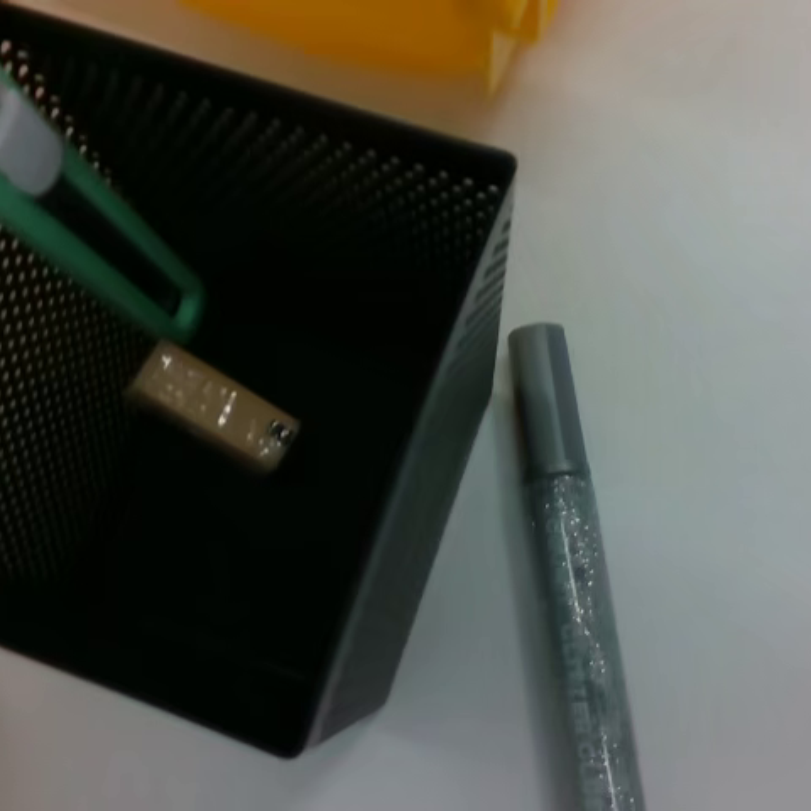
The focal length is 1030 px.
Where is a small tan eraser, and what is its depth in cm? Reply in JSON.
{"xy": [218, 408], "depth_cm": 19.9}
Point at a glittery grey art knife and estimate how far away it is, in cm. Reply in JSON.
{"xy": [576, 560], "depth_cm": 20.6}
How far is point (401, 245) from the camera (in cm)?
17.9
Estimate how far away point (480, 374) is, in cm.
19.1
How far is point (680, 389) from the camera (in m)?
0.220
